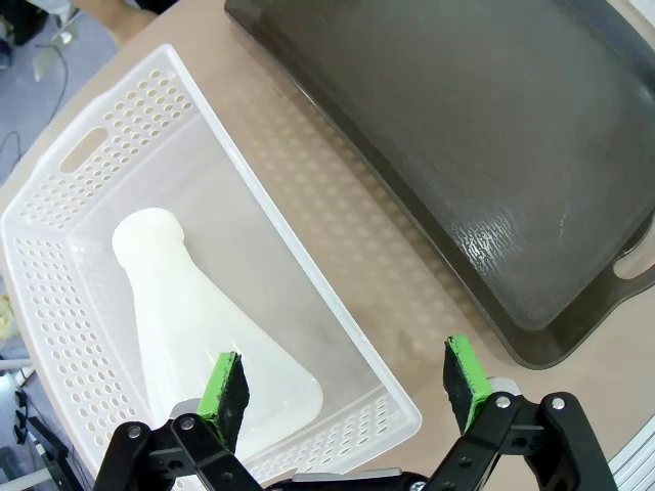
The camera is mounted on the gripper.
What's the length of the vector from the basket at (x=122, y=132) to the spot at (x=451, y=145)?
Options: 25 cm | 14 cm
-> 25 cm
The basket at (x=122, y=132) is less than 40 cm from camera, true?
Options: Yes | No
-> Yes
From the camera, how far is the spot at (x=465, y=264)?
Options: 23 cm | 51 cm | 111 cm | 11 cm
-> 23 cm
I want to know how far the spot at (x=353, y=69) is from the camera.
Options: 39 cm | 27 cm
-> 27 cm
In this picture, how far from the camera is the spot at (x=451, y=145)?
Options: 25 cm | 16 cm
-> 25 cm
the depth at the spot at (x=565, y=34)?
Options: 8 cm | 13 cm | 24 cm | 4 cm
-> 24 cm
